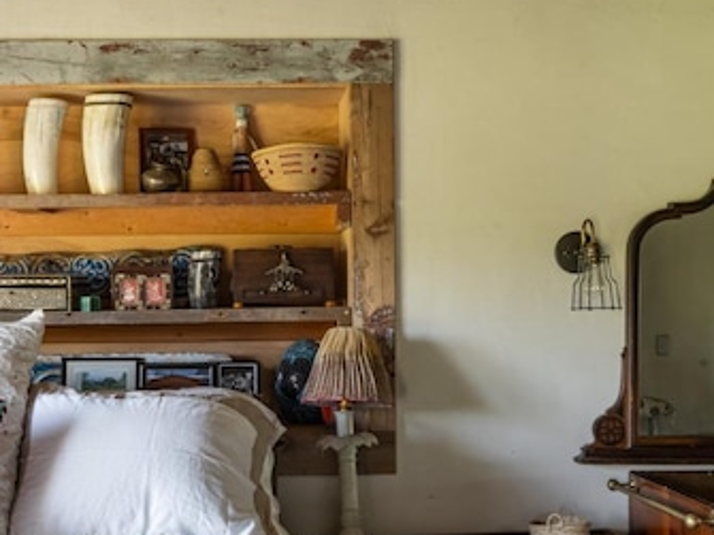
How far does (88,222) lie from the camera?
2515mm

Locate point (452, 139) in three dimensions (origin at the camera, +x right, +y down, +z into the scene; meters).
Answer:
(0.26, -0.35, 2.51)

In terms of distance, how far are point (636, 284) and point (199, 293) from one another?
1.19 metres

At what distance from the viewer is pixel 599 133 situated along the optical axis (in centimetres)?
255

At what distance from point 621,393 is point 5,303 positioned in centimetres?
169

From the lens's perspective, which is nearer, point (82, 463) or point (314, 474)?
point (82, 463)

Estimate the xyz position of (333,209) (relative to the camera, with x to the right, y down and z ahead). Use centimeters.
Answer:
(-7, -16, 259)

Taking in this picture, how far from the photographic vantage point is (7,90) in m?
2.35

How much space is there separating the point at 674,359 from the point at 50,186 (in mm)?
1764

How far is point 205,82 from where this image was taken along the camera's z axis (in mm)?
2388

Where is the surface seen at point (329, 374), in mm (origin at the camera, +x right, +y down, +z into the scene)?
(-71, 262, 2212)

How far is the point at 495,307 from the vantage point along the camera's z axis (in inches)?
99.0

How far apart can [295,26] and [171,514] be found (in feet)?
4.40

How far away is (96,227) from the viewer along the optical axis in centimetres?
252

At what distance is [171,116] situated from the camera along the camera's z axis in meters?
2.62

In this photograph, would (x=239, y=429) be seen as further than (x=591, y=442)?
No

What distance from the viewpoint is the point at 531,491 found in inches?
99.2

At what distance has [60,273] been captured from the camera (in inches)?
94.0

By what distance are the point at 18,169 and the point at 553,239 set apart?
1.53 meters

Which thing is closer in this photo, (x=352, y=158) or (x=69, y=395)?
(x=69, y=395)

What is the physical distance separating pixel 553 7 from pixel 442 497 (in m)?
1.37
